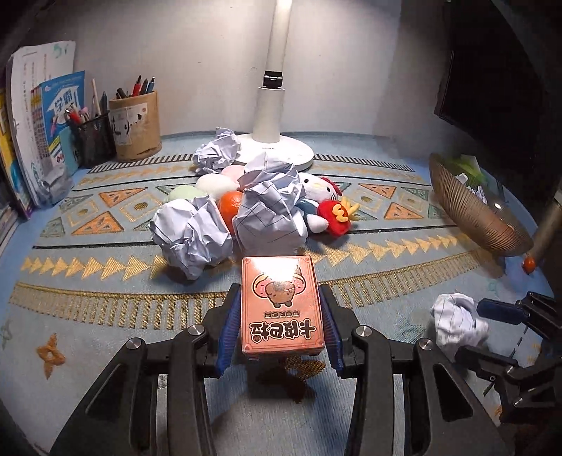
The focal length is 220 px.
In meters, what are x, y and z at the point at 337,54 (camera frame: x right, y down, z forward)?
(0.121, -0.368, 0.315)

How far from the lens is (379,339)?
7.0cm

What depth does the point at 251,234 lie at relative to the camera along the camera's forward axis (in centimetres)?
15.7

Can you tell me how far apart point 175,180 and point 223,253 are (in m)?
0.174

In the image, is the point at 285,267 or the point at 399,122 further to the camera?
the point at 399,122

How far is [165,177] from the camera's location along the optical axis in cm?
27.5

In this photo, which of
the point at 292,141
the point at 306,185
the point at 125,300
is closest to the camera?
the point at 125,300

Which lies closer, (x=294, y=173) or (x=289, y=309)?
(x=289, y=309)

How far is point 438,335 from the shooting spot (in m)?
0.118

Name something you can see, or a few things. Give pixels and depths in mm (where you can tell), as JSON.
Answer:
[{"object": "small orange", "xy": [528, 263]}, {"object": "patterned mat", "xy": [105, 309], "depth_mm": 125}, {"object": "pen cup", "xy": [135, 123], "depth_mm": 266}, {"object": "orange card box", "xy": [279, 305], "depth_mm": 104}]

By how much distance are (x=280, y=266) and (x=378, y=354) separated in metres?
0.072

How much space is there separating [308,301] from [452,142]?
2.422ft

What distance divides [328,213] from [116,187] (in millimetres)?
294

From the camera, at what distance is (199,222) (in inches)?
5.76

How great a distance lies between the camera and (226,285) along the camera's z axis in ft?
0.538

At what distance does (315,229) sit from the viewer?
0.193m

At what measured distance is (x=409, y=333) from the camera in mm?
142

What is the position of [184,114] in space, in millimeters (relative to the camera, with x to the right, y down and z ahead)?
(-188, -241, 357)
